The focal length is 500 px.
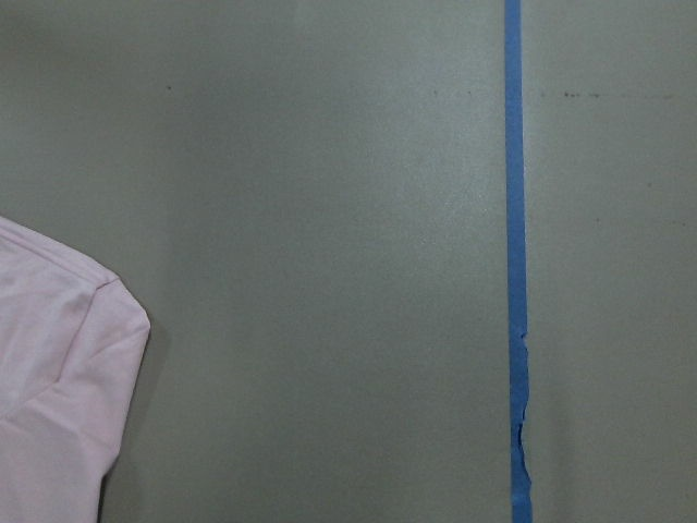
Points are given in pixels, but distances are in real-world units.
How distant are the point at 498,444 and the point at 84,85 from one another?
32.7 centimetres

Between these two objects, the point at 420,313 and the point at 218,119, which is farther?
the point at 218,119

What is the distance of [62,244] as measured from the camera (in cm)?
29.5

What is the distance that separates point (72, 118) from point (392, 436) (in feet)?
0.895

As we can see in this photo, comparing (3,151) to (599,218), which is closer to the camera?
(599,218)

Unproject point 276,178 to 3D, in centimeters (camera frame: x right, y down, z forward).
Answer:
(-4.4, -4.9, 30.0)

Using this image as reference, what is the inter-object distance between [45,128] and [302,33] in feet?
0.568

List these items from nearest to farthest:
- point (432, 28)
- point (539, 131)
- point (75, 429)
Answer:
point (75, 429), point (539, 131), point (432, 28)

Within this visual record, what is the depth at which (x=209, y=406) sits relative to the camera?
0.268m

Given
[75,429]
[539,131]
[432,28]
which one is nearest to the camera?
[75,429]

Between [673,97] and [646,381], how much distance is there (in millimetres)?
171

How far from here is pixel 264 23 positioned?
1.077 feet

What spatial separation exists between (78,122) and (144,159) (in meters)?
0.052

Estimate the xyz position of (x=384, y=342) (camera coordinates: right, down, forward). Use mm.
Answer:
(19, 45, 272)

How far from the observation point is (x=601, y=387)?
0.261 m

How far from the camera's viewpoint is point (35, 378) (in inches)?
10.81

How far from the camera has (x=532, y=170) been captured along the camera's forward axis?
294 mm

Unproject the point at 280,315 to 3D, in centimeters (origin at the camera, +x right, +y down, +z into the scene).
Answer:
(-3.8, 3.1, 27.9)

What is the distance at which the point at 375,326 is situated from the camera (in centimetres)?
27.5

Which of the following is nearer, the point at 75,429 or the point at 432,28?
the point at 75,429

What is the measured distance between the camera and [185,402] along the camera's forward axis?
0.270 m

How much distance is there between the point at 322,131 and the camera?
30.6cm

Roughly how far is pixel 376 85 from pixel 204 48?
11.5 cm
